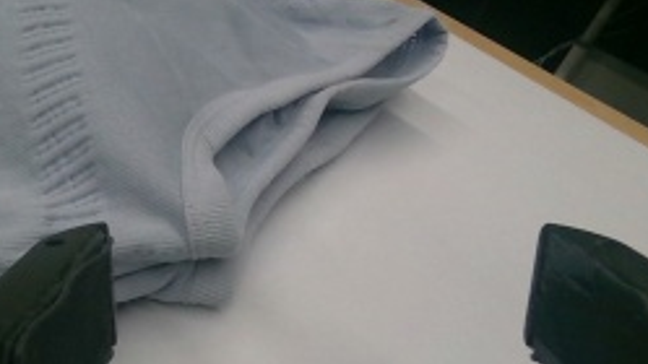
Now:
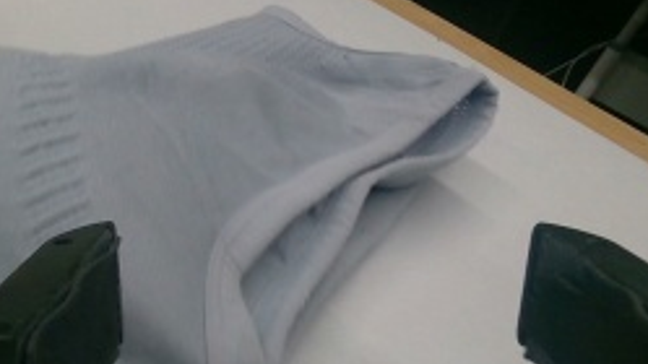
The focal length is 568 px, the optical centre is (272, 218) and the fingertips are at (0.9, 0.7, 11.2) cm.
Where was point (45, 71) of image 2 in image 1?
out of view
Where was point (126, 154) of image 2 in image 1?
[113, 40]
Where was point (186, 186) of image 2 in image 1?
[165, 74]
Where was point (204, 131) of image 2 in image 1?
[181, 38]
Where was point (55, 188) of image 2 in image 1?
[52, 59]
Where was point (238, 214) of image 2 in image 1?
[211, 104]
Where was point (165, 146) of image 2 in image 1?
[147, 41]
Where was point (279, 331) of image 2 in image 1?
[246, 199]
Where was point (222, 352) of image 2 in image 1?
[195, 191]
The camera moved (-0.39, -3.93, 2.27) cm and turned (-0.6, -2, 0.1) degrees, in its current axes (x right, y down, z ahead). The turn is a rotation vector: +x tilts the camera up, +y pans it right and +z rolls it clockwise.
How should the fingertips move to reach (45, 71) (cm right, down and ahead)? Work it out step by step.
Same point in image 1: out of view, so can't triangulate
Depth by eye ~ 15.8 cm
Right of the camera = (x - centre x) * depth / focal length = (45 - 272) * 15.8 / 568 = -6.3 cm
Down from the camera = (y - centre y) * depth / focal length = (71 - 218) * 15.8 / 568 = -4.1 cm
Offset = (right, down, depth) - fingertips = (-6.3, -4.1, 15.8) - (0.9, 0.7, 11.2) = (-7.2, -4.8, 4.6) cm
Is that point where the fingertips would close? no
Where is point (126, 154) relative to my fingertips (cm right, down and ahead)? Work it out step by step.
Same point in image 1: (113, 40)
Lens distortion: small
With the camera's turn undone = (113, 40) rotated by (0.6, 2, -0.1) degrees = (133, 35)
Parallax in y = 35 - 154 = -119 px
Pixels from centre = 35 - 218 = -183 px
Depth = (focal length * move down - pixels from centre * move ahead) / parallax = (568 * (-3.93) - (-183) * 2.27) / (-119) = (-2232.24 - (-415.41)) / (-119) = -1816.83 / (-119) = 15.3 cm
Right of the camera = (x - centre x) * depth / focal length = (126 - 272) * 15.3 / 568 = -3.9 cm
Down from the camera = (y - centre y) * depth / focal length = (154 - 218) * 15.3 / 568 = -1.7 cm
Offset = (right, down, depth) - fingertips = (-3.9, -1.7, 15.3) - (0.9, 0.7, 11.2) = (-4.8, -2.4, 4.1) cm
Is that point where the fingertips would close? no
